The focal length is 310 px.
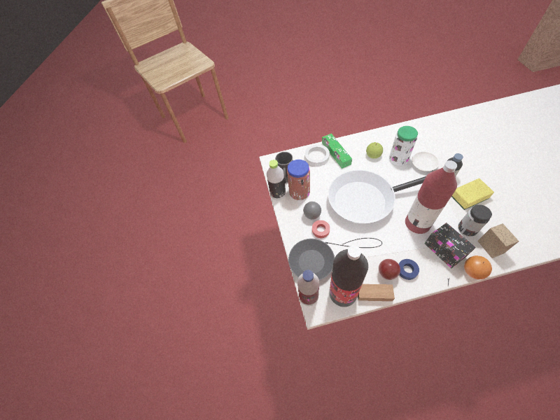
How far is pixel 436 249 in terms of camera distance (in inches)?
39.39

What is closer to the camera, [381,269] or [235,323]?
[381,269]

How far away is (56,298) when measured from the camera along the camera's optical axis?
5.632 feet

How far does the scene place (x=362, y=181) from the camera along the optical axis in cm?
119.9

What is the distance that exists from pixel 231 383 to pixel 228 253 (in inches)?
26.18

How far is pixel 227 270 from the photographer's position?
1.718 m

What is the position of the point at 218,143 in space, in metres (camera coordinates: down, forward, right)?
(-0.500, 2.281, -0.463)

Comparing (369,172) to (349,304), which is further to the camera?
(369,172)

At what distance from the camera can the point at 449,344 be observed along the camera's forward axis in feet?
4.656

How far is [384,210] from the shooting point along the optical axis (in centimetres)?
111.6

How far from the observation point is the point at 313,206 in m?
1.085

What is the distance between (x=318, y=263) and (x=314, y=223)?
0.488ft

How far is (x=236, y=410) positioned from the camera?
4.435 feet

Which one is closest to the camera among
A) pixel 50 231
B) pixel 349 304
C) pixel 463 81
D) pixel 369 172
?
pixel 349 304

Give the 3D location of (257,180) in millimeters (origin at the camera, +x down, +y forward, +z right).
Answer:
(-195, 2051, -153)

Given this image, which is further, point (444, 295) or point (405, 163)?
point (444, 295)

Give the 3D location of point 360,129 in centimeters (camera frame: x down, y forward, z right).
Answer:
(-58.5, 222.7, 58.5)

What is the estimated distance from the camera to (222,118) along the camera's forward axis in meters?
2.428

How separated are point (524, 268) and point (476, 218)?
23.2cm

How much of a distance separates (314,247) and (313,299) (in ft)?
0.669

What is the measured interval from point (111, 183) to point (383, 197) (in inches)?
73.90

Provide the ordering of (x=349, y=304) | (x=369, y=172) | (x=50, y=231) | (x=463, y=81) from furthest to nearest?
(x=463, y=81), (x=50, y=231), (x=369, y=172), (x=349, y=304)

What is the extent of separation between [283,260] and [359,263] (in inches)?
39.87
